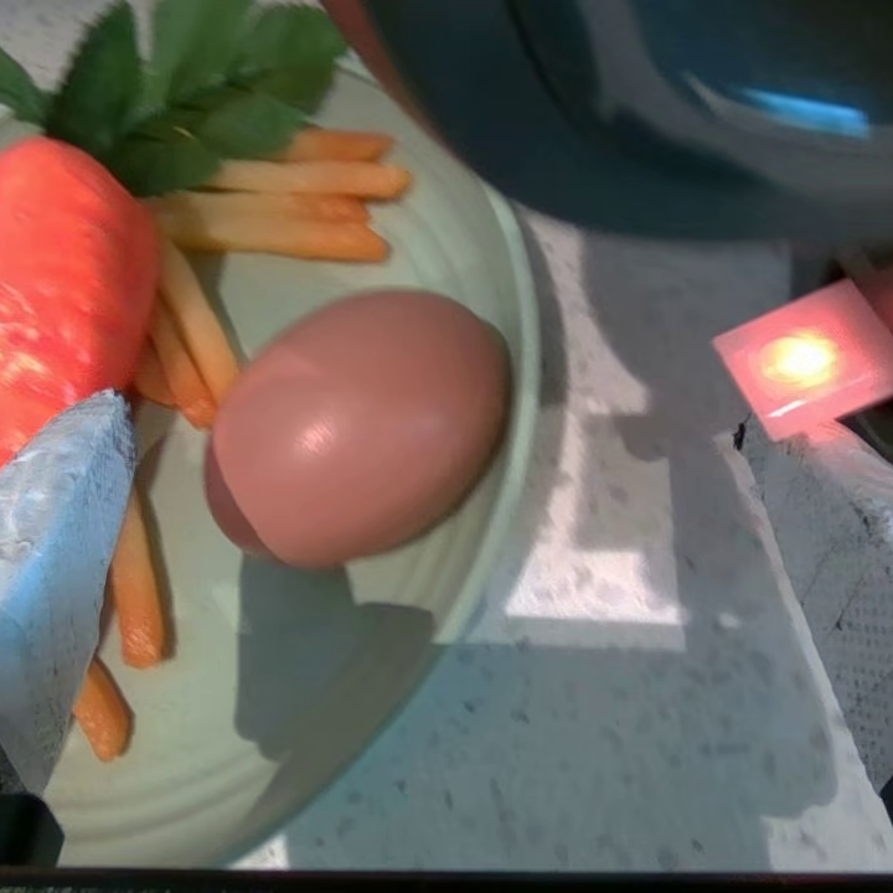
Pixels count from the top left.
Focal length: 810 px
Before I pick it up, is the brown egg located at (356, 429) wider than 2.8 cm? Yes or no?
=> yes
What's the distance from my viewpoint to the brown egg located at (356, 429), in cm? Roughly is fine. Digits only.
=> 14
